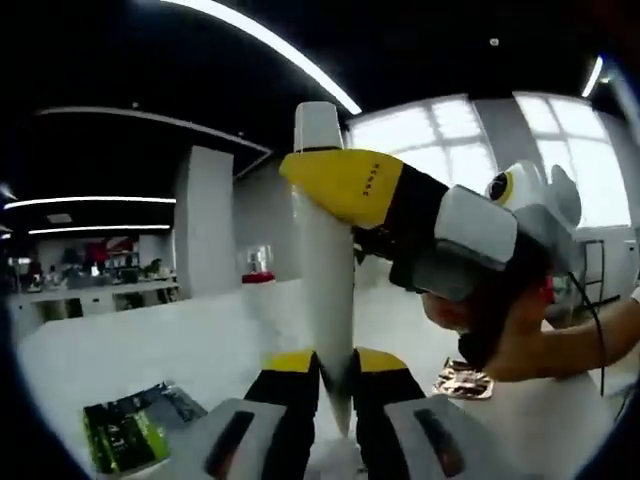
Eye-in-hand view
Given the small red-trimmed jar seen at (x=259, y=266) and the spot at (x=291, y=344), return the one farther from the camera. The spot at (x=291, y=344).
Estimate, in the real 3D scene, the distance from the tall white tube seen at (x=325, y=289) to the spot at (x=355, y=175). 0.046 meters.
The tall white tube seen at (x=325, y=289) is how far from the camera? 0.085 meters.
